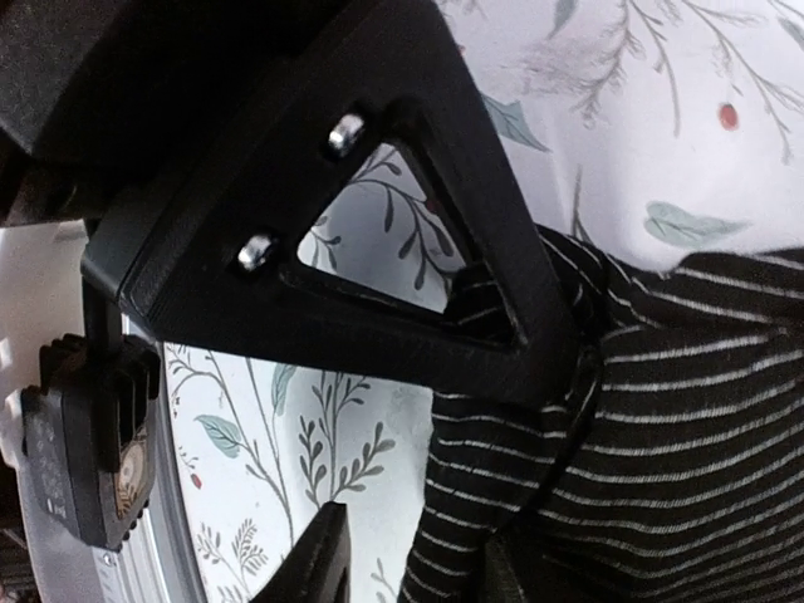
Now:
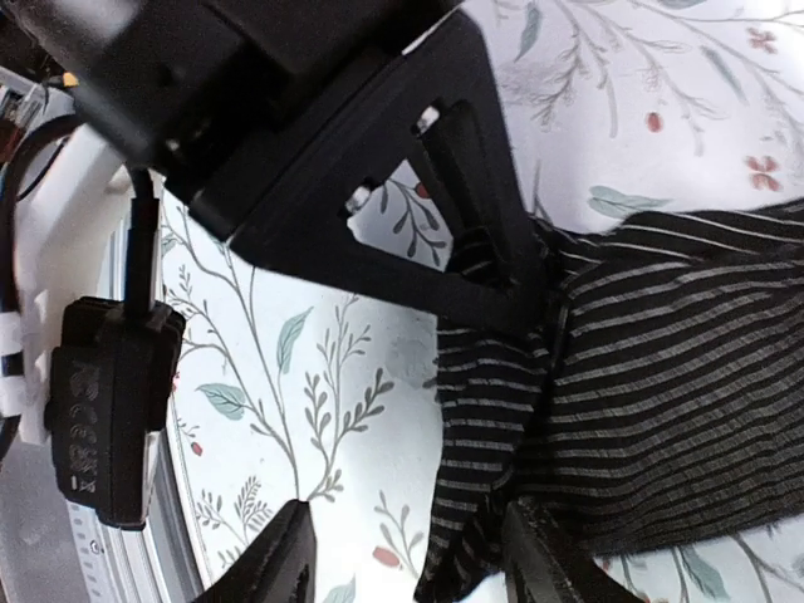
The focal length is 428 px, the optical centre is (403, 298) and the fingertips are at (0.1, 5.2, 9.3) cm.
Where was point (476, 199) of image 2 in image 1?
[471, 227]
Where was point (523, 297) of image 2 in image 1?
[534, 359]
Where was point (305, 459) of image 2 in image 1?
[300, 511]
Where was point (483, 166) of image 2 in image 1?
[462, 187]
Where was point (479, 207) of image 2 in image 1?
[476, 238]
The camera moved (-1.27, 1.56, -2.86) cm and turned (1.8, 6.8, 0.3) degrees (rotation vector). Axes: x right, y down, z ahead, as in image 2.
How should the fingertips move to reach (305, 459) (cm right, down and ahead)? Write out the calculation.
Match in image 1: (300, 511)
Lens distortion: too large to triangulate
Depth ≈ 15.2 cm
Right of the camera ≈ -3.7 cm
Down from the camera ≈ 6.1 cm
Offset = (right, down, depth) − fingertips = (-3.7, 6.1, 15.2) − (0.1, 5.2, 9.3) = (-3.8, 0.9, 5.9) cm
Between the fingers? no
